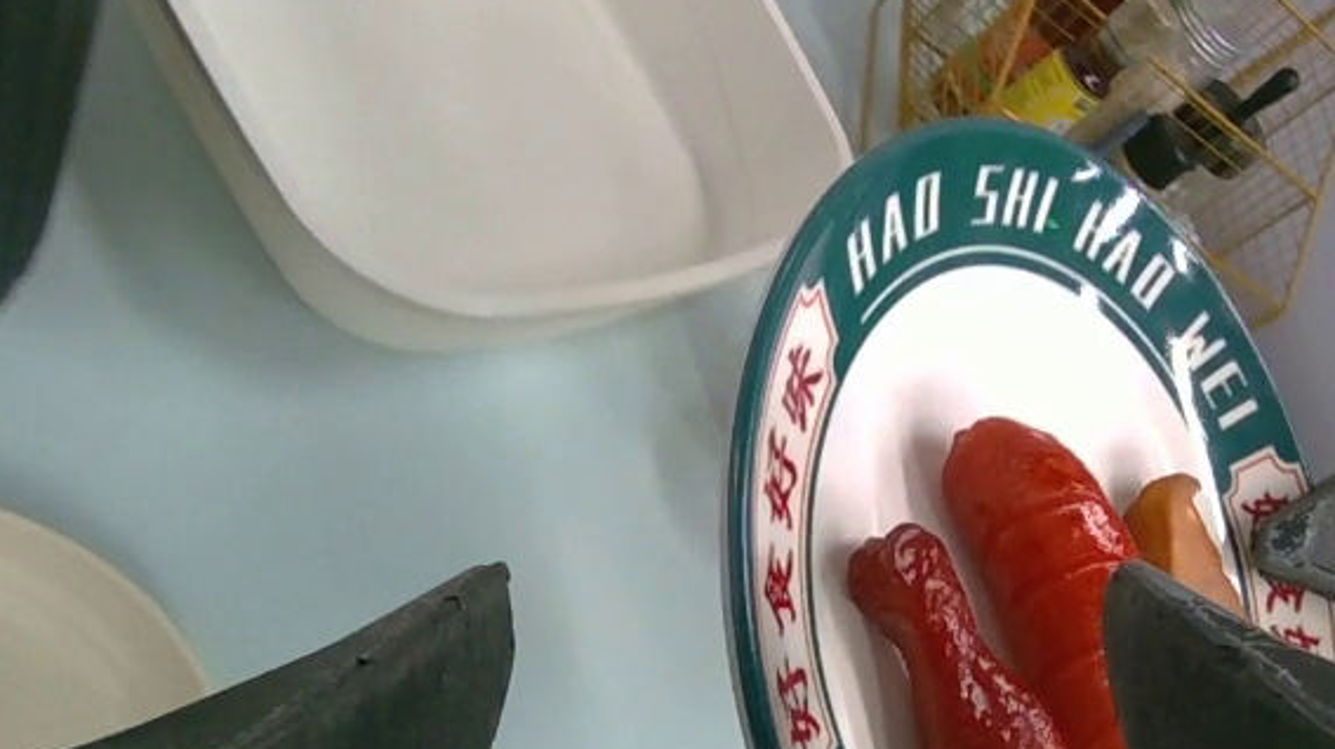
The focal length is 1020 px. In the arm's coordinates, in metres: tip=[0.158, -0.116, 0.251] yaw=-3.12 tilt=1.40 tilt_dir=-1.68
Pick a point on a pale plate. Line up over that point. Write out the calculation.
Pale plate: at (992, 288)
Where the gripper would land: (780, 602)
Error right in the image ≈ 0.056 m
Error up in the image ≈ 0.085 m
Image right, in the arm's axes = (cos(yaw), sin(yaw)) = (cos(-3.12), sin(-3.12)) = (-1.000, -0.022)
Image up, in the arm's axes = (-sin(yaw), cos(yaw)) = (0.022, -1.000)
Move = error right * image right + error up * image up = 0.056 * (-1.000, -0.022) + 0.085 * (0.022, -1.000) = (-0.054, -0.086) m
Target = tip + move = (0.158, -0.116) + (-0.054, -0.086) = (0.104, -0.202) m
Length of the move = sqrt((-0.054)^2 + (-0.086)^2) = 0.102 m
Lined up before the move (within 0.02 m)? 0.102 >= 0.02, so no
